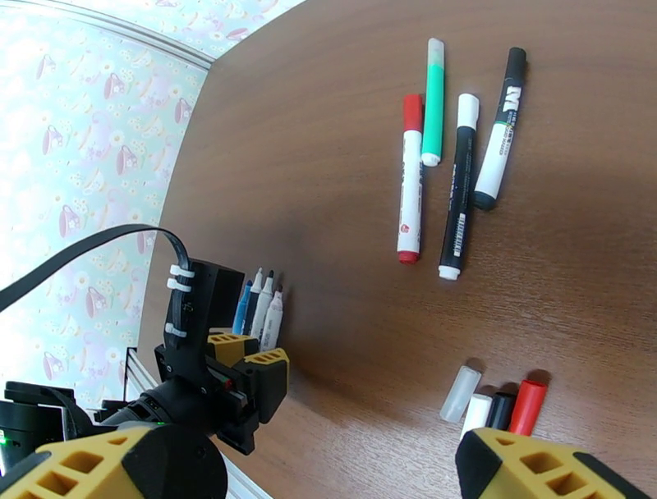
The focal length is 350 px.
Quick one: depth of point (204,77), in cm?
72.9
Which has more distance from the camera: point (67,145) or point (238,350)?
point (67,145)
Give an estimate of the distance between point (412,309) and point (238,350). (in cm)
16.1
Camera-to-point (127,144) range, in cm?
63.9
hey which is further back, point (42,367) or point (412,309)
point (42,367)
